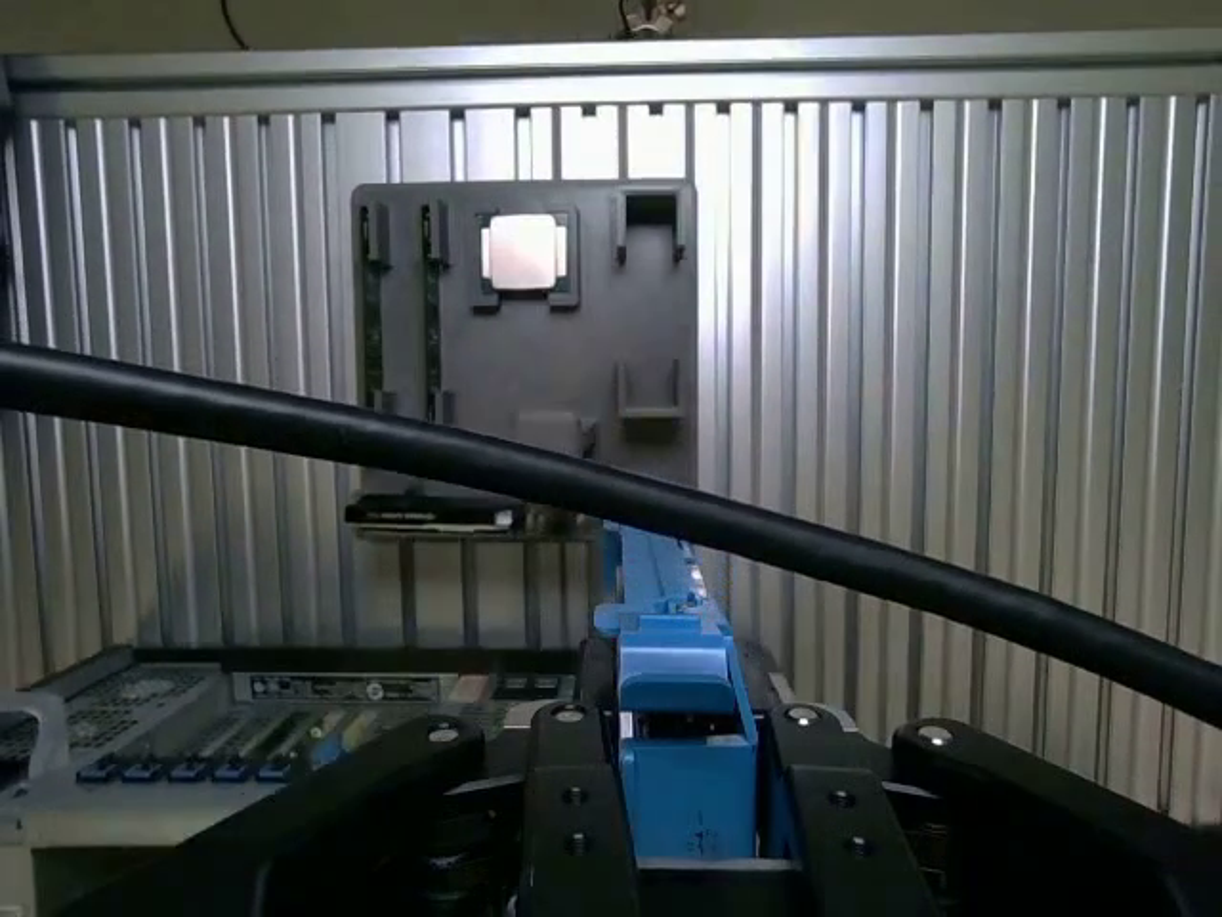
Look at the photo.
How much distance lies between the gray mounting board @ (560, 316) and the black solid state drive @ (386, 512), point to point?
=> 155 millimetres
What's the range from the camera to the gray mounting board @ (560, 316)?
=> 450 millimetres
